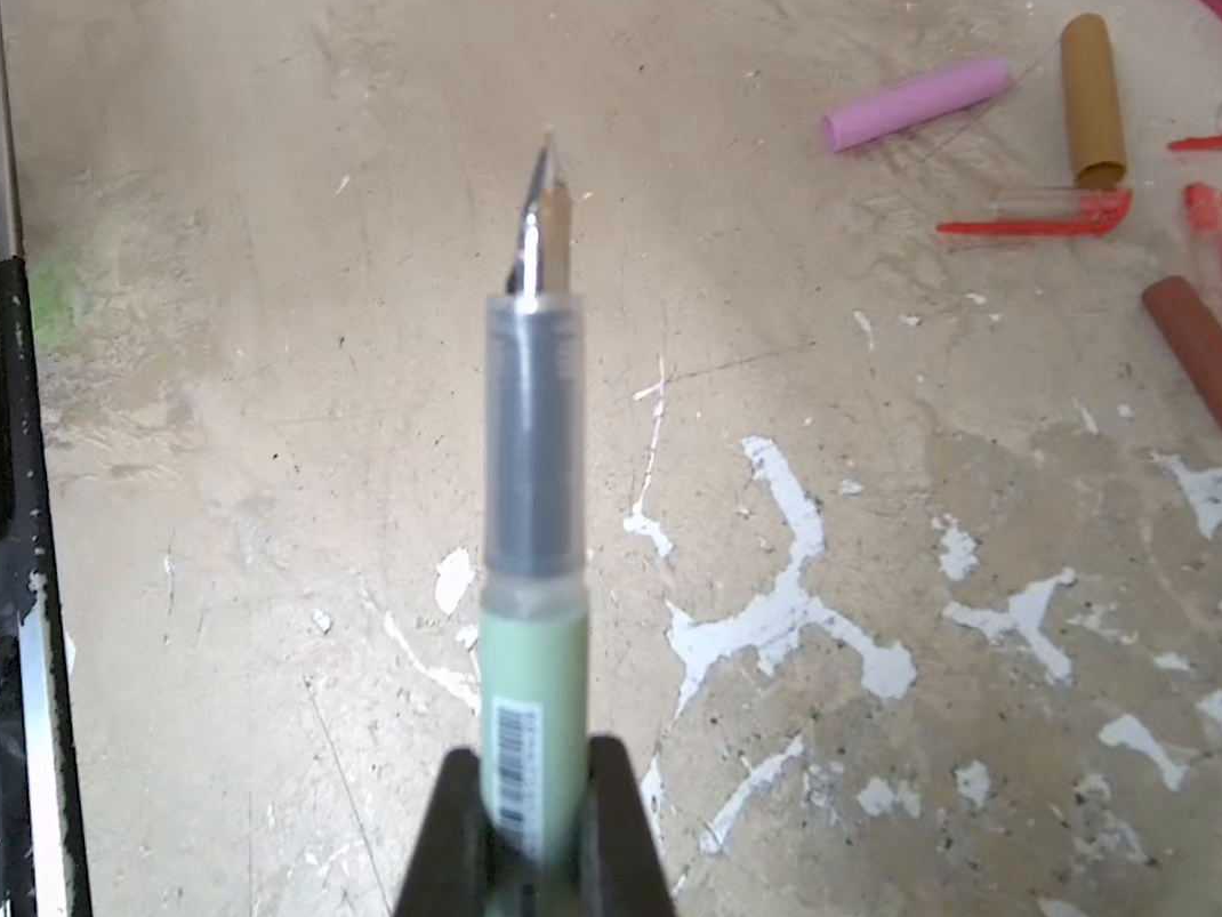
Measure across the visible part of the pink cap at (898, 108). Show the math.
Physical size ≈ 6.1 cm
Edges: (825, 135), (1008, 68)
Size in the image = √((1008 - 825)² + (135 - 68)²) = 195 px
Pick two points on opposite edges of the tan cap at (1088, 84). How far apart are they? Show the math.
Physical size ≈ 5.8 cm
Edges: (1080, 15), (1102, 191)
Size in the image = √((1102 - 1080)² + (191 - 15)²) = 177 px
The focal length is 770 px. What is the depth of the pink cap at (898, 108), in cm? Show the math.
Depth = focal length · physical size / size in the image = 770 · 6.1 / 195 = 24.1 cm
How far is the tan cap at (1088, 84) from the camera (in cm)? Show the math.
Depth = focal length · physical size / size in the image = 770 · 5.8 / 177 = 25.2 cm
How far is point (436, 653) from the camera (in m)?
0.222
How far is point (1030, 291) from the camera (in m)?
0.227
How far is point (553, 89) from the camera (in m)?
0.311
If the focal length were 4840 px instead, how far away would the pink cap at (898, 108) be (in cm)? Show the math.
Depth = focal length · physical size / size in the image = 4840 · 6.1 / 195 = 151.4 cm
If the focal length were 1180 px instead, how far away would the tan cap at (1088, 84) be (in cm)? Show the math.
Depth = focal length · physical size / size in the image = 1180 · 5.8 / 177 = 38.7 cm
